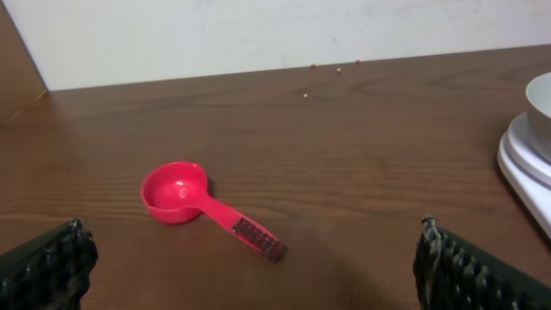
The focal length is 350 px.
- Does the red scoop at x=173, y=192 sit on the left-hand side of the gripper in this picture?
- yep
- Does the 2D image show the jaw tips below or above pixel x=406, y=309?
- above
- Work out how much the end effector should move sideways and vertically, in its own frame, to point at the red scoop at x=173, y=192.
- 8.6 cm left and 14.6 cm down
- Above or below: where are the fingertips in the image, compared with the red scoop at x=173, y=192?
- below
